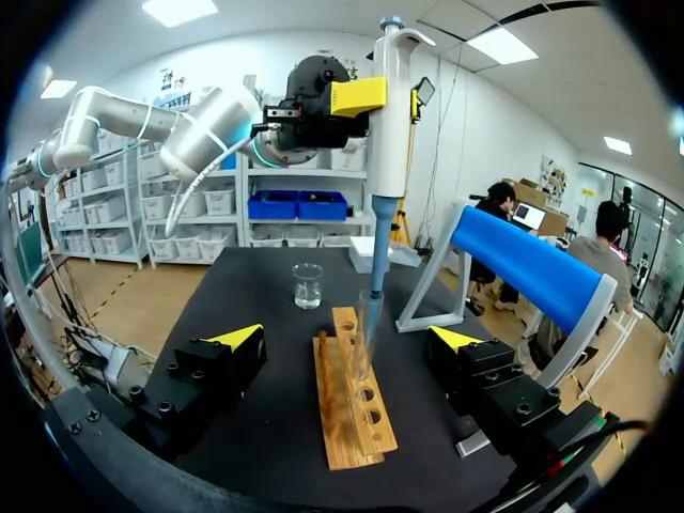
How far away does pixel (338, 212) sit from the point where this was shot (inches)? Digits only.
74.1
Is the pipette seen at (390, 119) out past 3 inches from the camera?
yes
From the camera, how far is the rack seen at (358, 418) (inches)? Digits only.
7.3
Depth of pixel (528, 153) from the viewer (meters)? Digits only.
2.543
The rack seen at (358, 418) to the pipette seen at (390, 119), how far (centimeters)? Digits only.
26.5
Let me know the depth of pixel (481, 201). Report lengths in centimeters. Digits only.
158.0
